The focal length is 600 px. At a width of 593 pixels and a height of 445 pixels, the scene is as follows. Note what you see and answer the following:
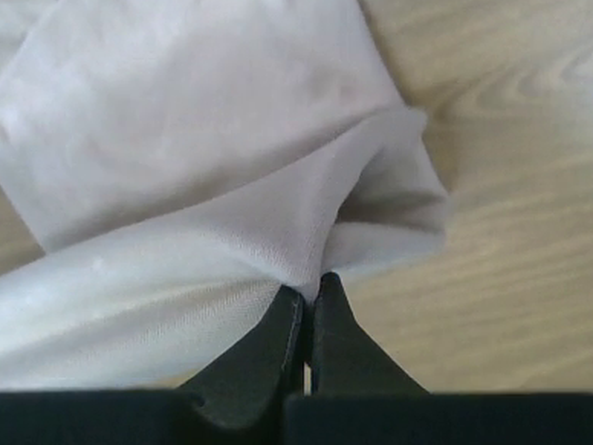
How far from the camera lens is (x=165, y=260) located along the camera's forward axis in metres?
0.16

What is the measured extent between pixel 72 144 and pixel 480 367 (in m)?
0.27

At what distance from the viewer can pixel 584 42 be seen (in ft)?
0.85

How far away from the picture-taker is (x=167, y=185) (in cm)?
34.2

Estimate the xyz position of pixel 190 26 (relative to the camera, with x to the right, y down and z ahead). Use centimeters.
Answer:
(-5.3, -9.8, 30.1)

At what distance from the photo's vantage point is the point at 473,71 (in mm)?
275

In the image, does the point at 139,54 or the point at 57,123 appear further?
the point at 57,123

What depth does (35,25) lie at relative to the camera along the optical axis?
32.1 centimetres

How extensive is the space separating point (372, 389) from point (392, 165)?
0.676ft

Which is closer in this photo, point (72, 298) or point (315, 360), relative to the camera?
point (315, 360)

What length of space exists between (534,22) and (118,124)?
0.22 meters

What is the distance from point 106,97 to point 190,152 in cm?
5.4

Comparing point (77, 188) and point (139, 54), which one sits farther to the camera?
point (77, 188)

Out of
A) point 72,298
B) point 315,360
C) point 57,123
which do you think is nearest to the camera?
point 315,360

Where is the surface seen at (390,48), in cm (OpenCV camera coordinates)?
(4.5, -8.3, 28.1)

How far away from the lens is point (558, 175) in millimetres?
285

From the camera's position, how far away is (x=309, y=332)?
0.367 feet

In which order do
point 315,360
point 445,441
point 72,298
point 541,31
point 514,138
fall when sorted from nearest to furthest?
point 445,441, point 315,360, point 72,298, point 541,31, point 514,138

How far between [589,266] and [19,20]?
1.065ft

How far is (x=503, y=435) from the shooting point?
32 millimetres

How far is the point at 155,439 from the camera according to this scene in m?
0.04

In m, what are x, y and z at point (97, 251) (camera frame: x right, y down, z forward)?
(-0.056, 0.008, 0.174)

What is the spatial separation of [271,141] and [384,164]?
70 mm
